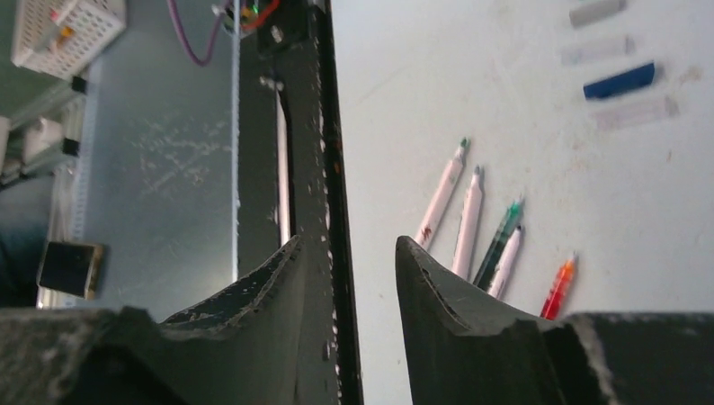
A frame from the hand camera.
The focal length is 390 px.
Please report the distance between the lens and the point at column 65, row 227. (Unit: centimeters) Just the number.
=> 63.5
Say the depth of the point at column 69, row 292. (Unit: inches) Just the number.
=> 22.3
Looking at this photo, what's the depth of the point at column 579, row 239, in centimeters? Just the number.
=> 26.6
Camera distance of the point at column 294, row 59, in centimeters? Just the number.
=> 43.6
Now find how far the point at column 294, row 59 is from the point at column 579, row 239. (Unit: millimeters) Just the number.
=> 337
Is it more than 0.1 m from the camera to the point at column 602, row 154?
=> Yep.
